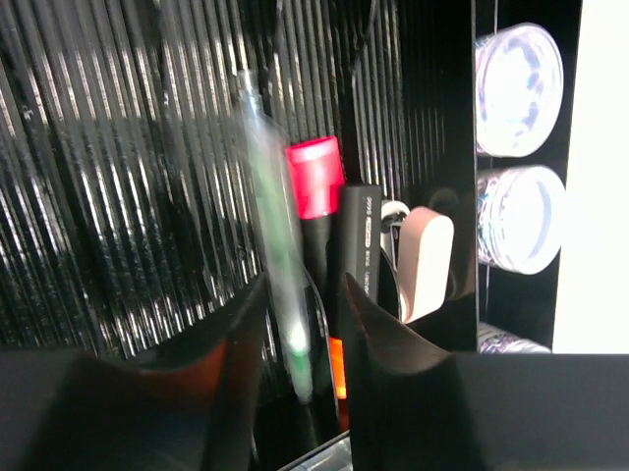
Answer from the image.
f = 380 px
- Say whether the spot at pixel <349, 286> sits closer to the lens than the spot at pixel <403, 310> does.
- yep
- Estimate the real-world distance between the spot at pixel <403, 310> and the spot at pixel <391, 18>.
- Roughly 14.8 cm.
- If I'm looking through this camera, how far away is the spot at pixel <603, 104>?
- Its depth is about 22.7 cm.
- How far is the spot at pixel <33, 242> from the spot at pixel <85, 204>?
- Looks like 2.1 cm.
